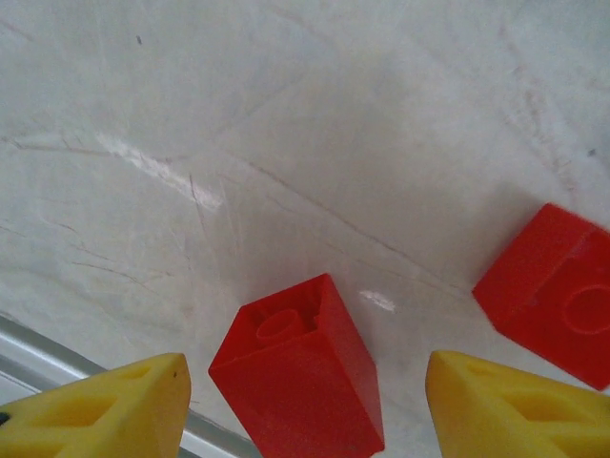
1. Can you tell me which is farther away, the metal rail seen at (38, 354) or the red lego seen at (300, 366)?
metal rail
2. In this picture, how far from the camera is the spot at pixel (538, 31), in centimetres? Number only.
8.7
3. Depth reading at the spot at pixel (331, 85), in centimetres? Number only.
9.6
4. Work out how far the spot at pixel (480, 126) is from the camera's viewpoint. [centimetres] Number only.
9.5
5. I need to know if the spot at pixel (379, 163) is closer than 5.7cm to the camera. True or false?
False.
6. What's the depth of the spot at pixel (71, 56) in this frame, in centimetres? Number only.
10.2
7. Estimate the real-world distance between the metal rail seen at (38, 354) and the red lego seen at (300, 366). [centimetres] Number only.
10.8
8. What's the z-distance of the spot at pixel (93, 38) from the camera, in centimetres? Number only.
10.0
